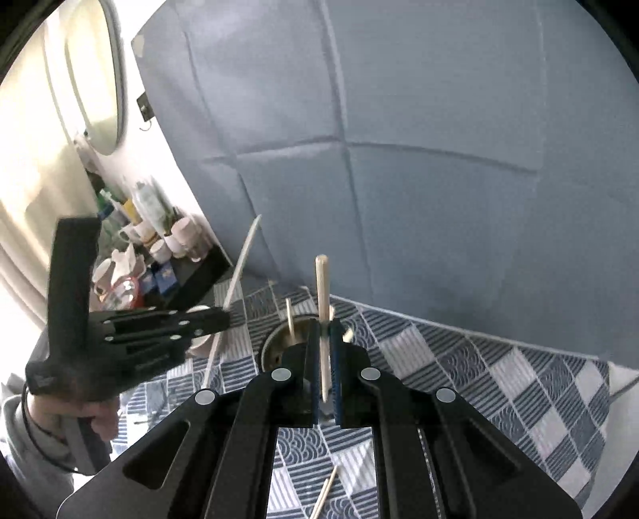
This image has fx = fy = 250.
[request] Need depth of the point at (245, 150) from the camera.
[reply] 0.320 m
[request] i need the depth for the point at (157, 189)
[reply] 0.553 m
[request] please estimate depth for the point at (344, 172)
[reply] 0.276 m
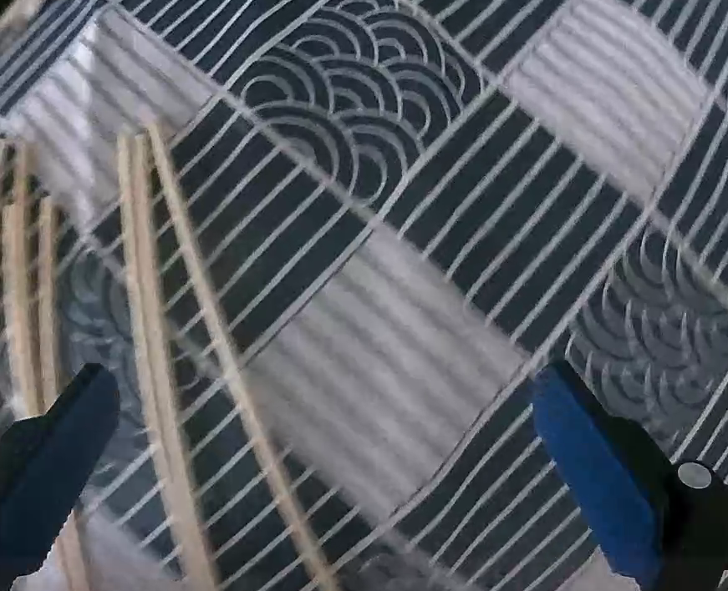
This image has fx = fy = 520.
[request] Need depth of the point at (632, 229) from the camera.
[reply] 0.175 m
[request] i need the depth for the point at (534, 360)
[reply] 0.172 m
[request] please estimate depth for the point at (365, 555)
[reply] 0.167 m
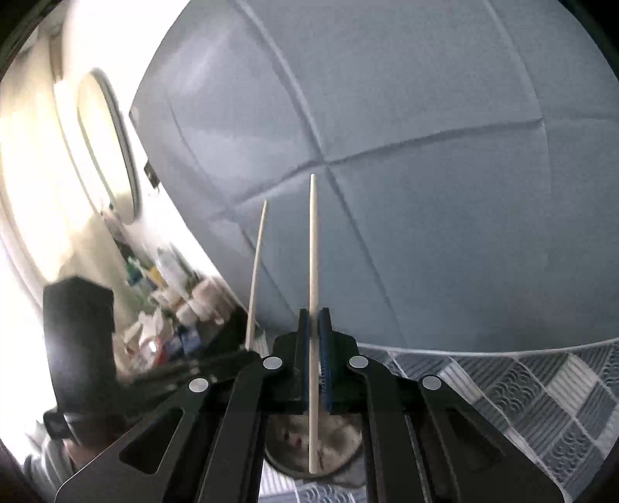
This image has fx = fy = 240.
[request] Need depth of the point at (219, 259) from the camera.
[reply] 0.487 m
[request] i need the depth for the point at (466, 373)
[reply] 0.266 m
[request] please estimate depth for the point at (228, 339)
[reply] 0.549 m
